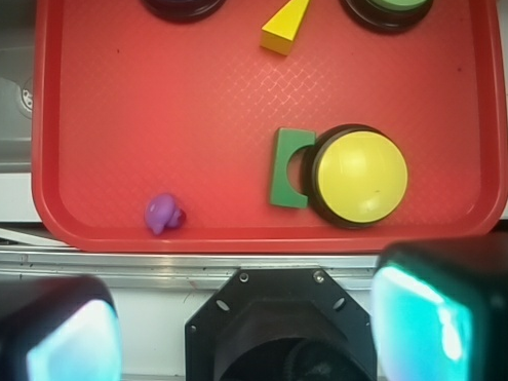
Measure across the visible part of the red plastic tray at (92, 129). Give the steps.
Physical size ≈ 41.0 cm
Edges: (34, 88), (504, 88)
Apparent size = 504 - 34 = 470 px
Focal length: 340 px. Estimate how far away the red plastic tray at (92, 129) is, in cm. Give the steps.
Distance from the camera = focal length × physical size / apparent size = 340 × 41.0 / 470 = 29.7 cm
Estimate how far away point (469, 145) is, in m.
0.292
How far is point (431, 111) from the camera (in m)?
0.294
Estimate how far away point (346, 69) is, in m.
0.295
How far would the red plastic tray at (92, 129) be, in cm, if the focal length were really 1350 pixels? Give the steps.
Distance from the camera = focal length × physical size / apparent size = 1350 × 41.0 / 470 = 117.8 cm
